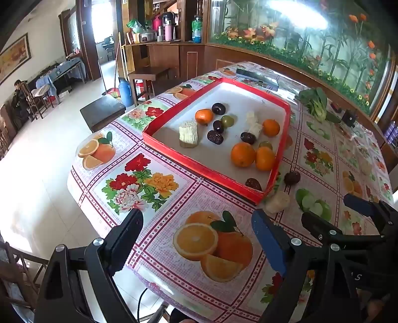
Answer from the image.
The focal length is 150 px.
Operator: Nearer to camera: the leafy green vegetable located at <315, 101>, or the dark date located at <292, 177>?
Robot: dark date
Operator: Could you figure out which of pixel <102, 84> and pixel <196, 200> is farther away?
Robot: pixel <102, 84>
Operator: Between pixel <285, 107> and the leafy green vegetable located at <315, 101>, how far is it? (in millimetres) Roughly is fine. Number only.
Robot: 157
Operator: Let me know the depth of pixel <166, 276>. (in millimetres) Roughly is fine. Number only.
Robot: 131
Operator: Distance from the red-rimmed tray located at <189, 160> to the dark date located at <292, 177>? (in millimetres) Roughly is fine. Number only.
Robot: 160
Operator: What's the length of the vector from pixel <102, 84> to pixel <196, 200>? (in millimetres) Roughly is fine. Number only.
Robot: 3218
